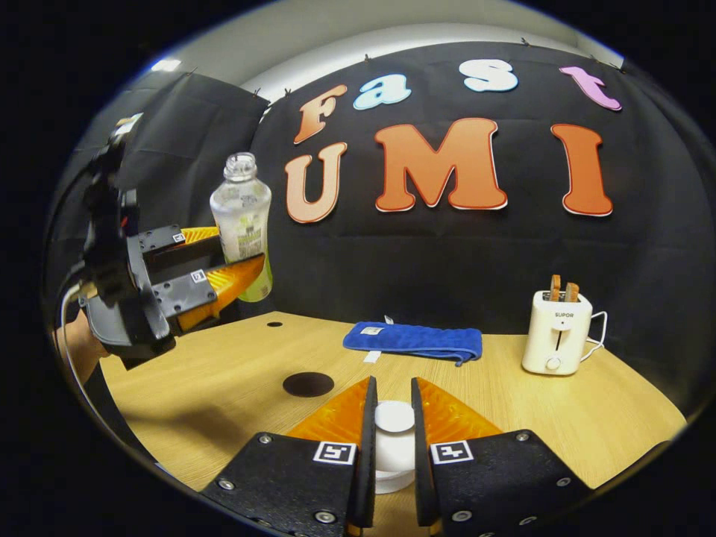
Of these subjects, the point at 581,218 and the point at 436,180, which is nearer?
the point at 581,218

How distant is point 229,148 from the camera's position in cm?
91.1

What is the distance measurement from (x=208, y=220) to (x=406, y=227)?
2.673 feet

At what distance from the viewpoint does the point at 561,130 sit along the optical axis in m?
0.317

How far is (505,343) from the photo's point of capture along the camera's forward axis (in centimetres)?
46.6

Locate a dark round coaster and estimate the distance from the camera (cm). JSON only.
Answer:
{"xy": [309, 383], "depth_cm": 37.6}

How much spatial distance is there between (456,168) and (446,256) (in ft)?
0.855

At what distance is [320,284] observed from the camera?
0.795 metres

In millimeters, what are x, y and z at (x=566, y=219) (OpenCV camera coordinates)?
(464, -133, 371)

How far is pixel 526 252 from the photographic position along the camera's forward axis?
447mm

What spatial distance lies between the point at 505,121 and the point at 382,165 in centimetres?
38.4

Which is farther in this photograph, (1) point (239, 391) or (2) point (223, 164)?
(2) point (223, 164)

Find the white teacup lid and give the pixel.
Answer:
[393, 416]

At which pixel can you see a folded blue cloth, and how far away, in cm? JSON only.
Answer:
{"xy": [414, 340], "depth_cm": 50.9}

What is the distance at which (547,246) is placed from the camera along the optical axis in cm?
41.2

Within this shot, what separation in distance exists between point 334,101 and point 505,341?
1.115 meters

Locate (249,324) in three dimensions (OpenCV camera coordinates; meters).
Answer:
(-0.385, 0.214, 0.749)

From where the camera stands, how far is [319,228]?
2.525ft

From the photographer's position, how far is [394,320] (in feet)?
2.193

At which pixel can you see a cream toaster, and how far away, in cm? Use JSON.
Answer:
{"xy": [556, 340], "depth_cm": 27.1}

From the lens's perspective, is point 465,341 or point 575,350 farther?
point 465,341

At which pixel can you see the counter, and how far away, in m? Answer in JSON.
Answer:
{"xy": [225, 403], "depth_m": 0.288}
